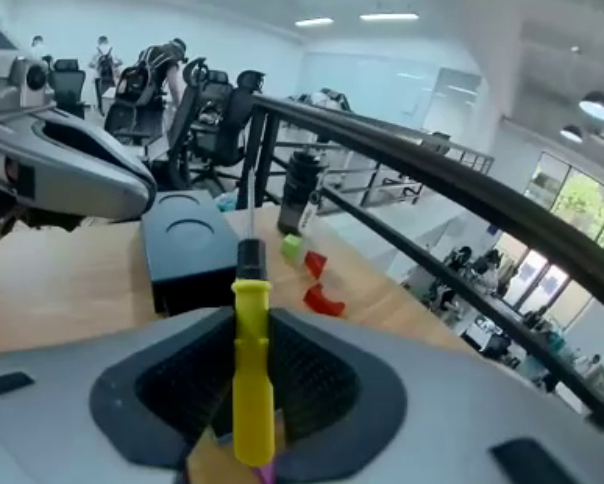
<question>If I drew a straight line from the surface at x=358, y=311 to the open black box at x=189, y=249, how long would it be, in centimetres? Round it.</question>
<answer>31 cm or so.</answer>
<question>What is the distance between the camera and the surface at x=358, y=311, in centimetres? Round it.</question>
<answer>That's 44 cm.</answer>
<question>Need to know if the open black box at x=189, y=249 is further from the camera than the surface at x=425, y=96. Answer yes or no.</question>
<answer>no</answer>
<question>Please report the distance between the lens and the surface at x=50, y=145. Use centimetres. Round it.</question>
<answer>About 8 cm.</answer>
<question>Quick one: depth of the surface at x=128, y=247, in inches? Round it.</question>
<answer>Its depth is about 15 in.</answer>
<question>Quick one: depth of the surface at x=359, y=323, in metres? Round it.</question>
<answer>Around 0.42 m.</answer>
